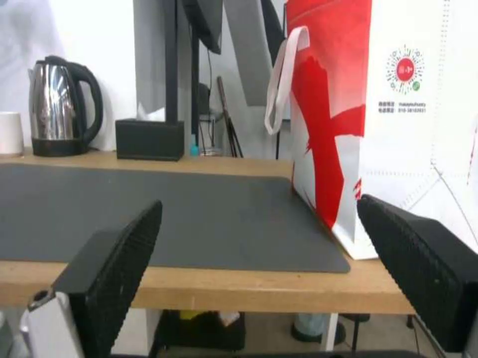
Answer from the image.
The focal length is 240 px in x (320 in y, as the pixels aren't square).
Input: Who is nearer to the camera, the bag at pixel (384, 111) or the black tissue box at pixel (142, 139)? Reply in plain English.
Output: The nearer to the camera, of the bag at pixel (384, 111) and the black tissue box at pixel (142, 139), is the bag.
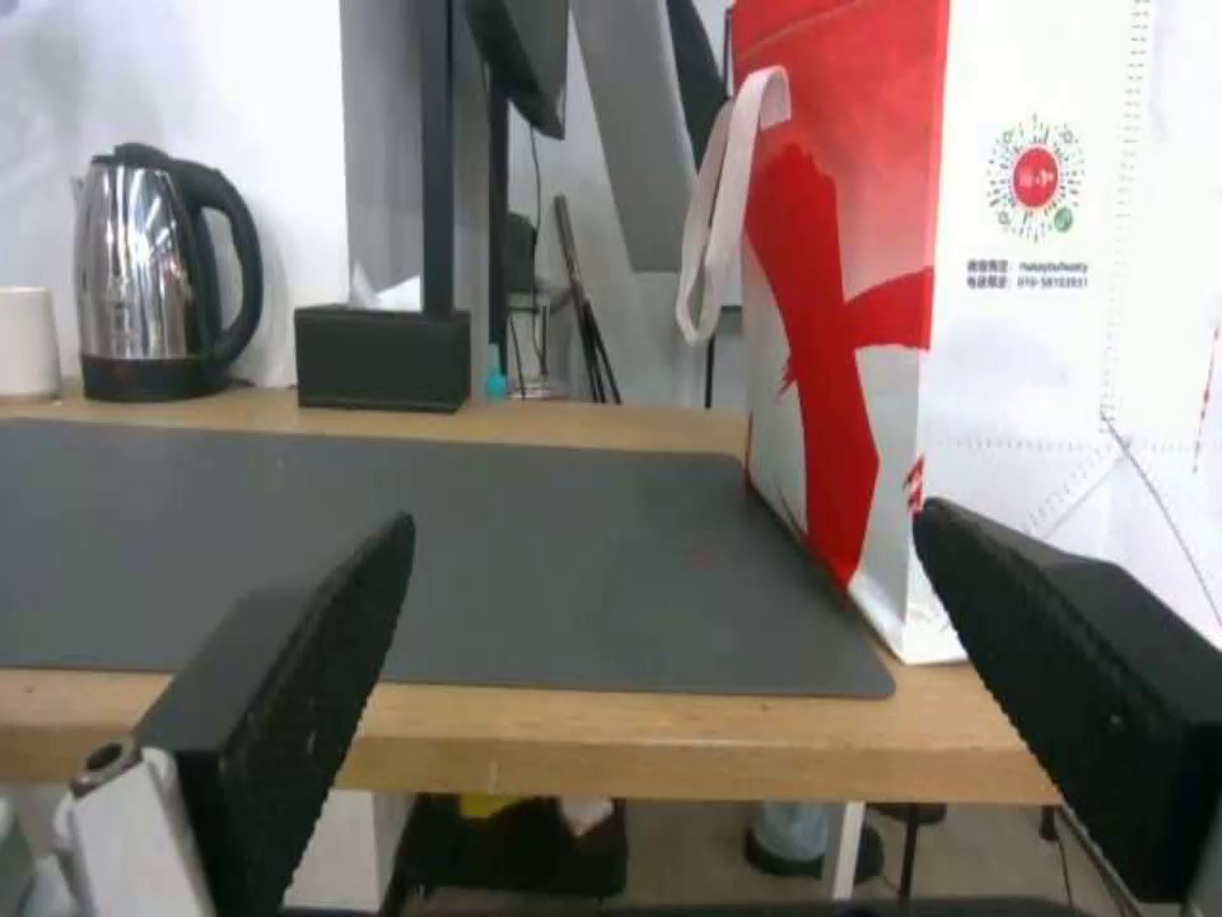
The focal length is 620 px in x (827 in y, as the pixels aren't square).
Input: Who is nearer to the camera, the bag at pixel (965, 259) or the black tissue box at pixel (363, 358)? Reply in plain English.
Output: The nearer to the camera, of the bag at pixel (965, 259) and the black tissue box at pixel (363, 358), is the bag.
